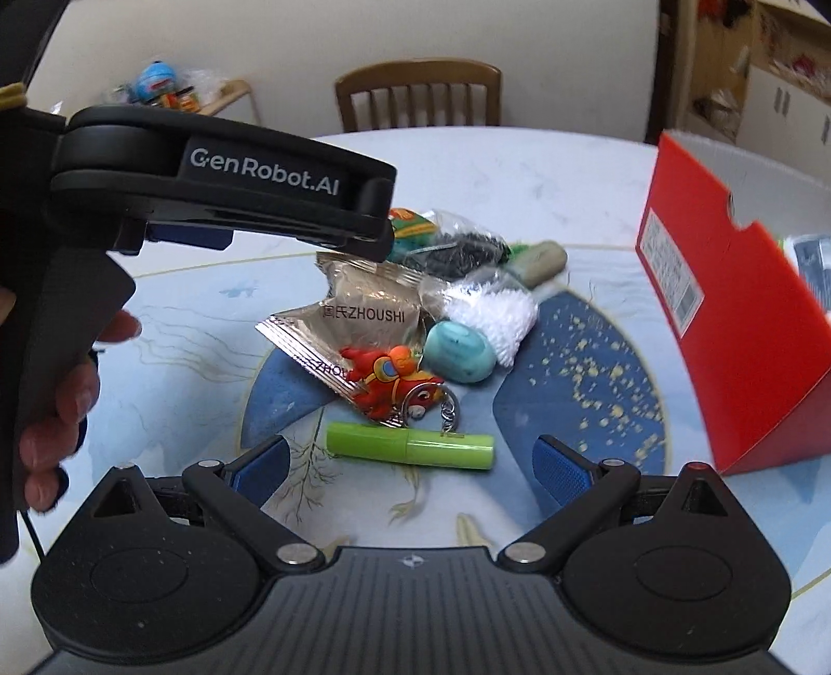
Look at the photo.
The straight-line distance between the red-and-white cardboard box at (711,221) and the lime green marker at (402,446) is 213mm.
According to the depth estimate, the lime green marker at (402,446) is 178mm from the camera.
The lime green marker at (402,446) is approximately 17mm in width.
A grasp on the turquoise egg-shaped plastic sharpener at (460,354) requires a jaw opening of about 38mm.
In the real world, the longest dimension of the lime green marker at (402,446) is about 81mm.
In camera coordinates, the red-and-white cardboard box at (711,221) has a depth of 166mm.
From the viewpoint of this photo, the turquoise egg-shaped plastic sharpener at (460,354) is 198mm away.
